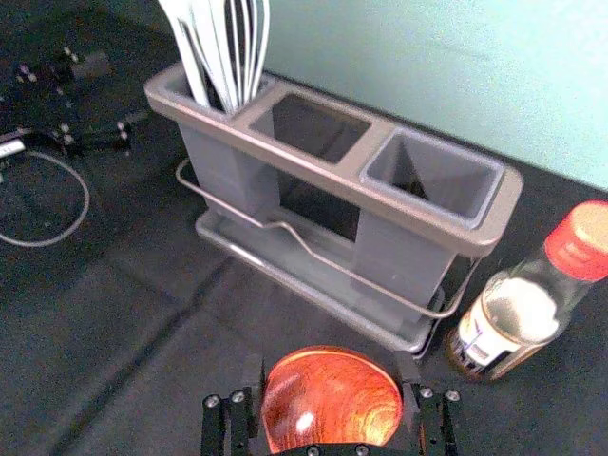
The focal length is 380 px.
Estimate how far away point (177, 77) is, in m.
0.258
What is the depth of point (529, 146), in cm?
71.8
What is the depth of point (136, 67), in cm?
57.4
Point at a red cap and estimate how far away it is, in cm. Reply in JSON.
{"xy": [577, 244], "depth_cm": 16.7}
